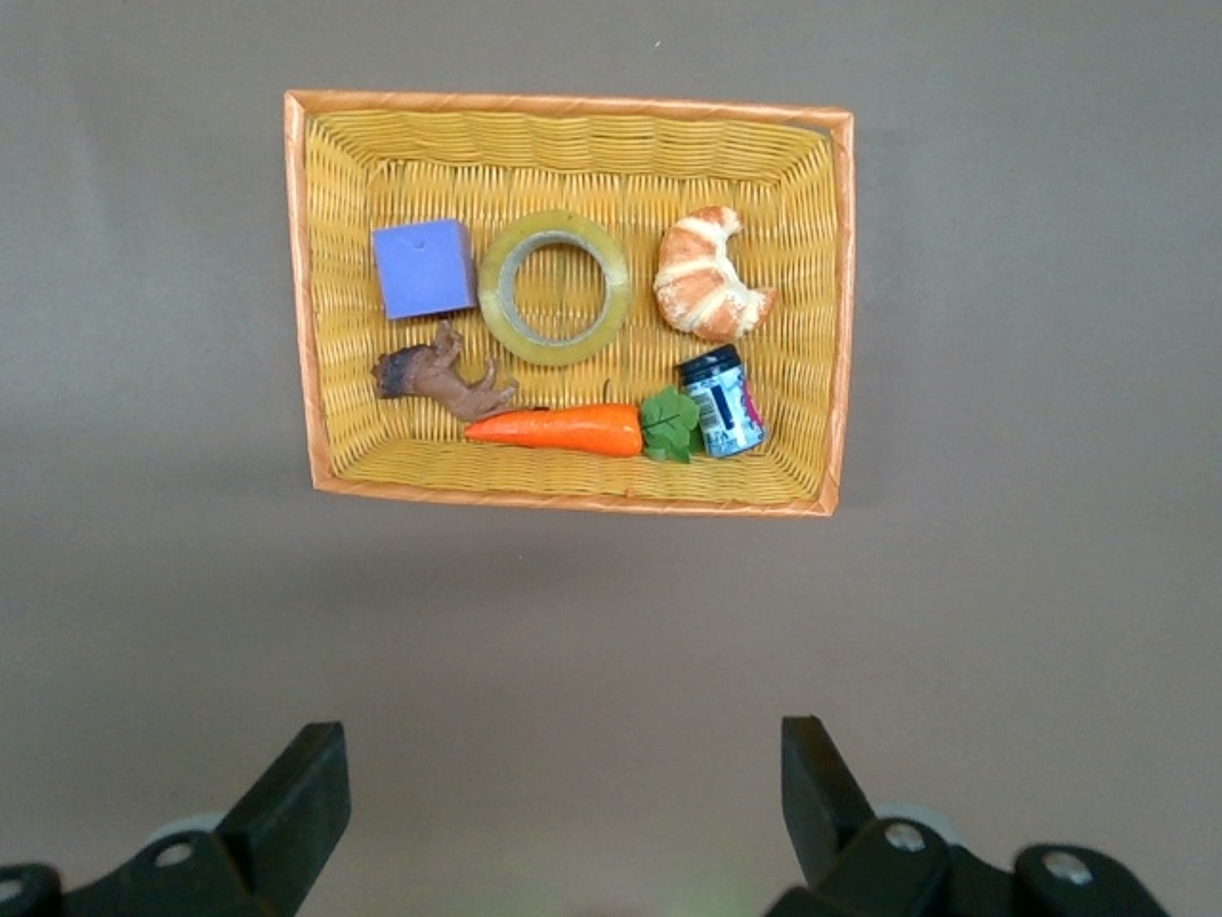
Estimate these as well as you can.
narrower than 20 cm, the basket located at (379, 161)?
No.

